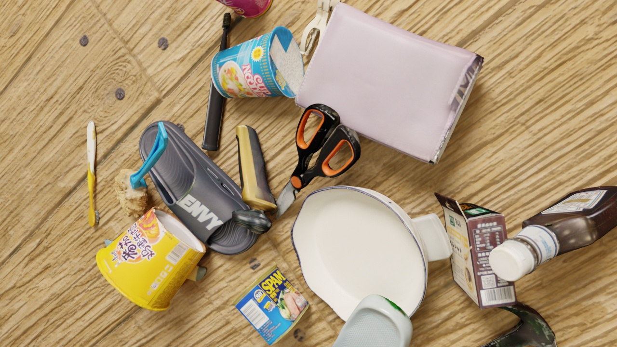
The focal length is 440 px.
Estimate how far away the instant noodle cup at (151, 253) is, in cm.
68.9
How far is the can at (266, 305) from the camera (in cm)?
65.0
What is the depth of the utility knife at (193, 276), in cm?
76.6
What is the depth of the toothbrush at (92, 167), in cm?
79.7
